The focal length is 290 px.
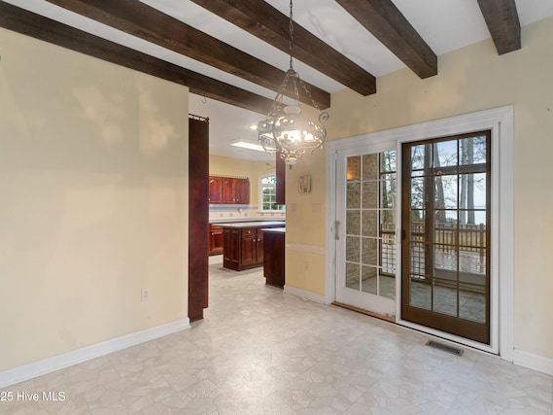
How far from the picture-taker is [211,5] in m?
1.85

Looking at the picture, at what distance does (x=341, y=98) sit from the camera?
3.56 m

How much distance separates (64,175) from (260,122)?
1.65 metres

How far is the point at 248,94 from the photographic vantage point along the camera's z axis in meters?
3.60

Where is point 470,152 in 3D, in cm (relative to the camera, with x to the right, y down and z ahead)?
(178, -51, 256)

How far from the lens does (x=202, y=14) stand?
2.20 meters

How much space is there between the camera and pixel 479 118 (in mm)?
2434

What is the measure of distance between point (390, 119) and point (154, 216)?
266 centimetres

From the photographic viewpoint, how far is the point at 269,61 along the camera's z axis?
9.55 feet

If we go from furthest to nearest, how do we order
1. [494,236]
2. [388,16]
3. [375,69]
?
[375,69] → [494,236] → [388,16]

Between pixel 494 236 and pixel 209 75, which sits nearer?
pixel 494 236

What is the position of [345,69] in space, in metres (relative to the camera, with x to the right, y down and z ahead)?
(0.69, -1.36, 2.82)

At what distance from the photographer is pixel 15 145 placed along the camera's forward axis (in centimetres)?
221

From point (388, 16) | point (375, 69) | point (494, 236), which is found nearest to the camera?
point (388, 16)

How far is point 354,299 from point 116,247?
8.74 feet

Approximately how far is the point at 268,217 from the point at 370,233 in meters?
5.39

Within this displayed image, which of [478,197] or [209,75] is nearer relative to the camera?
[478,197]

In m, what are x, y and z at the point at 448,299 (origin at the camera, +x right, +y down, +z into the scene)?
(1.66, 0.89, 2.71)

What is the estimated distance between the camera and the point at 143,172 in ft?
9.23

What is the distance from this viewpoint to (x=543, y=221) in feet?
7.02

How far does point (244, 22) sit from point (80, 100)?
60.2 inches

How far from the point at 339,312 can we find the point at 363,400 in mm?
1545

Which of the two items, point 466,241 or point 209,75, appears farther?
point 209,75
